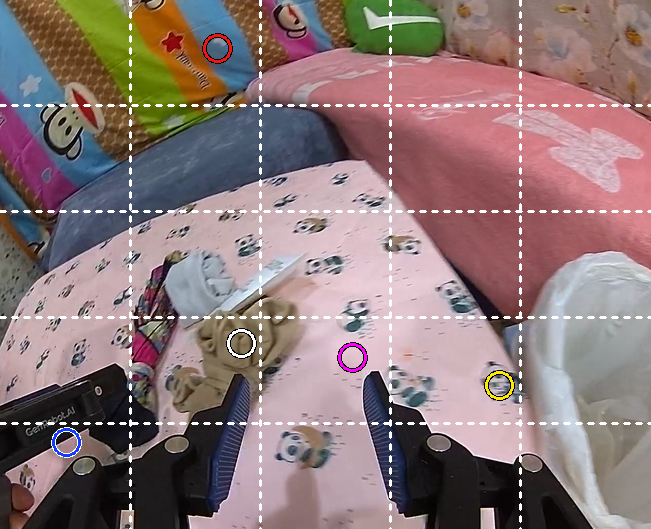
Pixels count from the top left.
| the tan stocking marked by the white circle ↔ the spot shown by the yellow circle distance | 0.18 m. |
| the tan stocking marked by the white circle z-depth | 0.20 m. |
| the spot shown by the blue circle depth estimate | 0.19 m. |
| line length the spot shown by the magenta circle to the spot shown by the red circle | 0.97 m. |
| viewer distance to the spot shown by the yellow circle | 0.18 m. |
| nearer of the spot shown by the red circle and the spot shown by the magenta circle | The spot shown by the magenta circle. |
